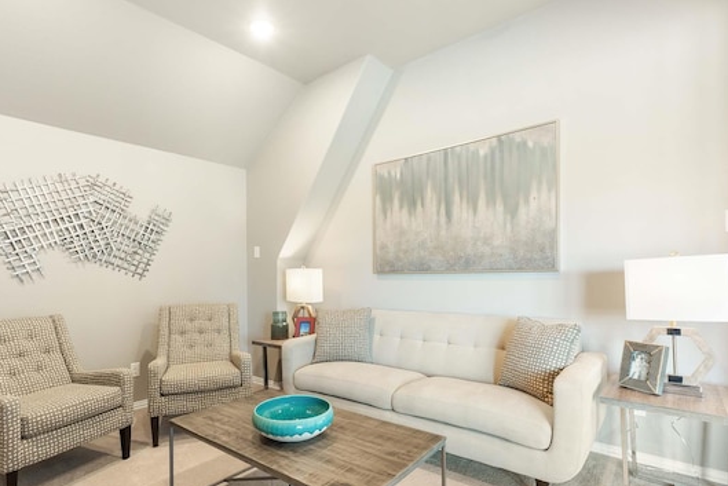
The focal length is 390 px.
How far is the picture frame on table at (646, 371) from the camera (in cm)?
187.1
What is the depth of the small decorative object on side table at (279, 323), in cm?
359.0
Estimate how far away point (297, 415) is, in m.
1.704
